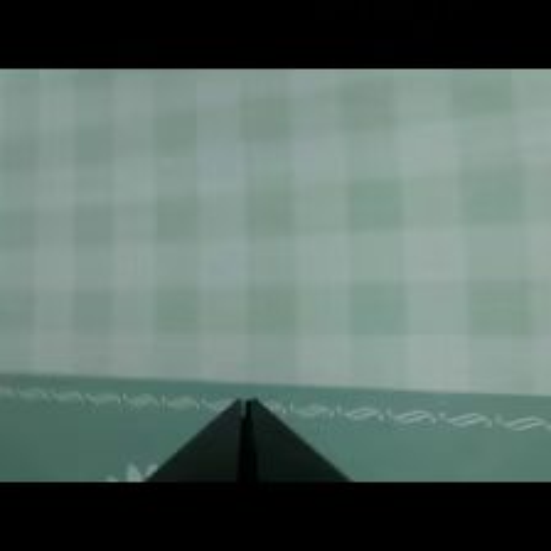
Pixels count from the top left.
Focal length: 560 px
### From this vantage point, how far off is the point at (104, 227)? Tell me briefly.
About 20.3 inches.

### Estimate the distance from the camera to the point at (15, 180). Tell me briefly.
Depth: 21.9 inches.

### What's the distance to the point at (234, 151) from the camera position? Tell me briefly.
The camera is 18.7 inches from the point at (234, 151).

